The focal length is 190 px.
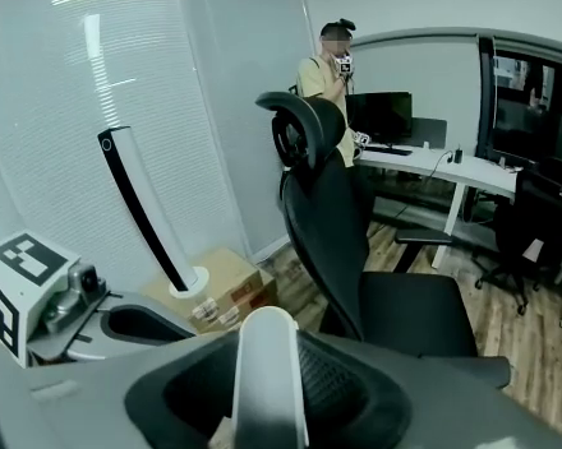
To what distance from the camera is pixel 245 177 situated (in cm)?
138.2

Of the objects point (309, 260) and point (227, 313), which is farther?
point (227, 313)

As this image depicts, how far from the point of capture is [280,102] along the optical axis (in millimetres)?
278

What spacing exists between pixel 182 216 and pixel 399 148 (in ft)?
5.74

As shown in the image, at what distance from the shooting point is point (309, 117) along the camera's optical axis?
25.9 centimetres

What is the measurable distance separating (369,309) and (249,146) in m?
1.24

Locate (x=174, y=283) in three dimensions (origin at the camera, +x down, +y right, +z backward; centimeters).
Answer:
(30.6, -55.4, -89.2)

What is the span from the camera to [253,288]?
1.04 m

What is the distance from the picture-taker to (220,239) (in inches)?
53.15

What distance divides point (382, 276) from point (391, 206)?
63.95 inches

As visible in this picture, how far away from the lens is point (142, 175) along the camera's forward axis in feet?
2.24

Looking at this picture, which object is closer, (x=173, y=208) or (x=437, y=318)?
(x=437, y=318)

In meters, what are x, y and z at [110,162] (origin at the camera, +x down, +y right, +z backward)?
(-0.250, -0.643, -0.572)

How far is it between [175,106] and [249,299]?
1.18 metres

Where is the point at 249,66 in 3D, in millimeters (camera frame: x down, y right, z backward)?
(-1098, -199, -1138)

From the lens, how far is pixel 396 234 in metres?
0.76

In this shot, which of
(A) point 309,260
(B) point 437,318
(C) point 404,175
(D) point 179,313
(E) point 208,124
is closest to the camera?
(A) point 309,260

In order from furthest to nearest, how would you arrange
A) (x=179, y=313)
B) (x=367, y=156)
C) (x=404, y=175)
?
(x=404, y=175), (x=367, y=156), (x=179, y=313)

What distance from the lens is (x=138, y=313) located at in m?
0.14

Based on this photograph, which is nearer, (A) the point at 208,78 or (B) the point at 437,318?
(B) the point at 437,318

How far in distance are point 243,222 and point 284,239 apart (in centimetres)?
52.7

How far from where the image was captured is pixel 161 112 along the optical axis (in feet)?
2.86

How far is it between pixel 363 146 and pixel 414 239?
0.82 metres
